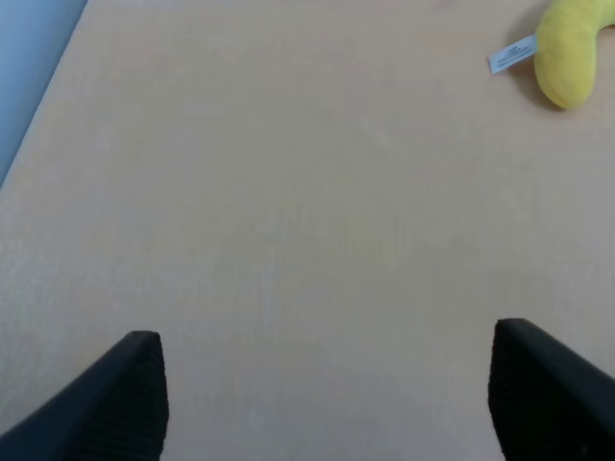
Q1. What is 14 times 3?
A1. 42

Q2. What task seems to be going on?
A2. It isn't clear, but the gripper is open and may be about to pick something up.

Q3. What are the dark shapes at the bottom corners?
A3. They look like the fingers of a gripper.

Q4. What's the distance to point (558, 53) from the camera position (cm)? No need to be exact.
A4. 31

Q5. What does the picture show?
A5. A mostly bare, light brown surface seen from above, with a curved yellow object with a tag at the top right and two dark gripper fingers at the bottom.

